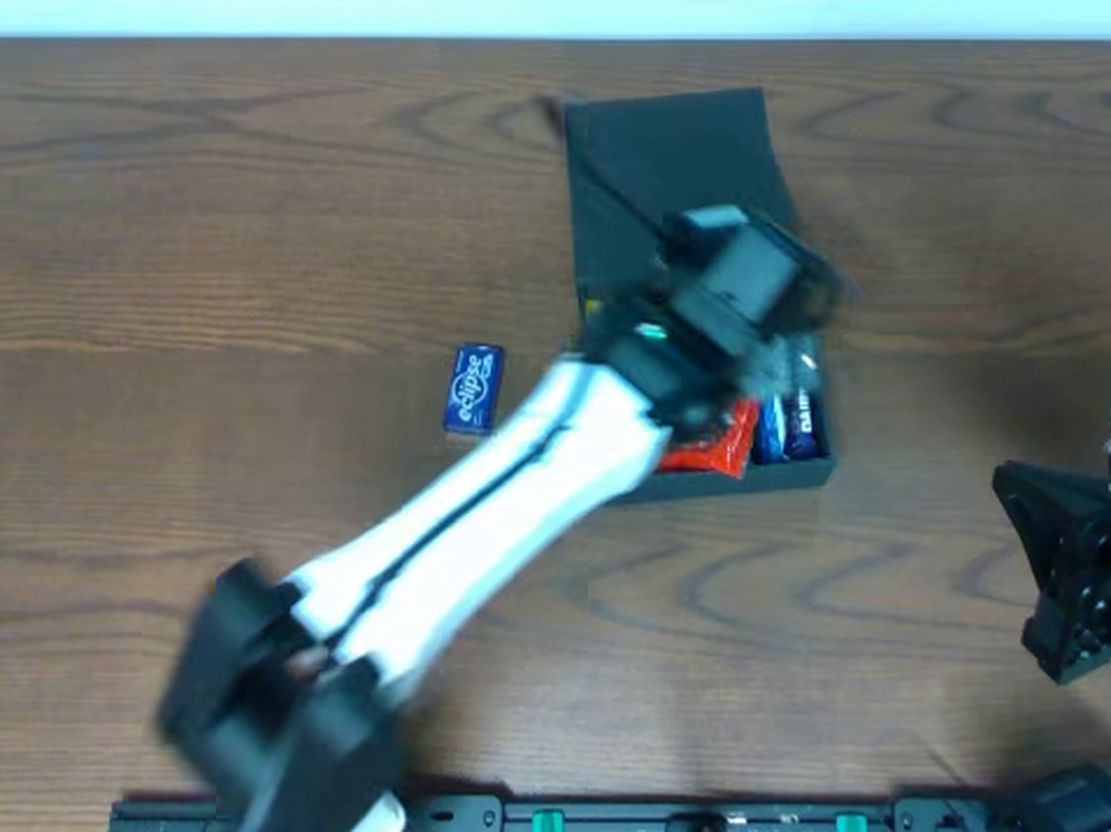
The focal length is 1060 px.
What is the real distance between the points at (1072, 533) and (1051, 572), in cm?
4.7
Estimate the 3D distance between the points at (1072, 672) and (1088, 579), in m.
0.059
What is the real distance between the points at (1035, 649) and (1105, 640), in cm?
3.0
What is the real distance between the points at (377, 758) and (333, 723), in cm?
4.5
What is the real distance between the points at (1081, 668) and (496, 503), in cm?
27.4
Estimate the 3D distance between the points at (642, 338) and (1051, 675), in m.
0.248
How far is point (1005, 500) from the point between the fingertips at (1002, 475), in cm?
1.4
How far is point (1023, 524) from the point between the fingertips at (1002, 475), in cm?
3.0
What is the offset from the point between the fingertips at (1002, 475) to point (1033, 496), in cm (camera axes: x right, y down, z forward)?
0.4, 0.8, -3.2
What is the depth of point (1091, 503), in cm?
48.2
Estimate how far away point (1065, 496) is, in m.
0.494
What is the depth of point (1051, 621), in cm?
48.5
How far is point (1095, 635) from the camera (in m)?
0.468
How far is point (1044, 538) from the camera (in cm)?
52.5
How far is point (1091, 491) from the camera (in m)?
0.494
